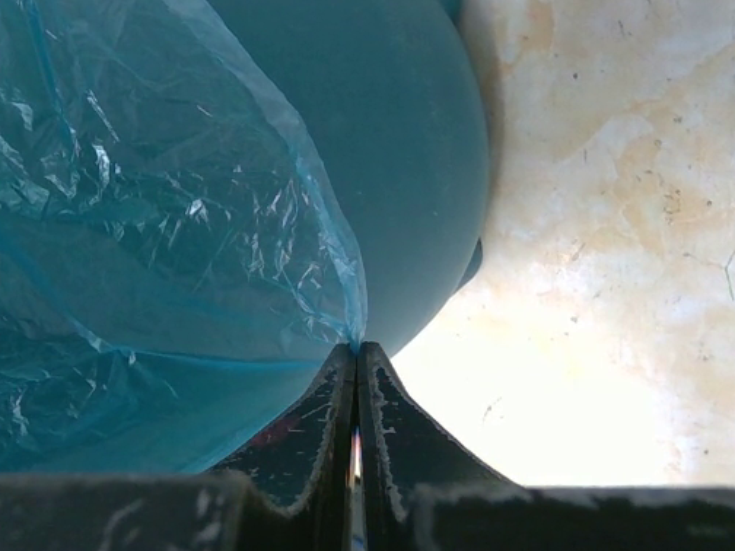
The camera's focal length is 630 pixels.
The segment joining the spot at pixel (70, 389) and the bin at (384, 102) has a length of 12.3 centimetres.
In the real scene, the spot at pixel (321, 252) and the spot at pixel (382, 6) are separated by 8.6 centimetres, point to point.
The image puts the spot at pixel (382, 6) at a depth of 19.8 centimetres.
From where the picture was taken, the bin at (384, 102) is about 19.5 centimetres away.
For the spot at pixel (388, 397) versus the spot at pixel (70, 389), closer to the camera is the spot at pixel (388, 397).
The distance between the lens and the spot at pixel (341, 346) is 14.1 centimetres.
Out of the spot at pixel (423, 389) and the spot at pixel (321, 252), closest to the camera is the spot at pixel (321, 252).
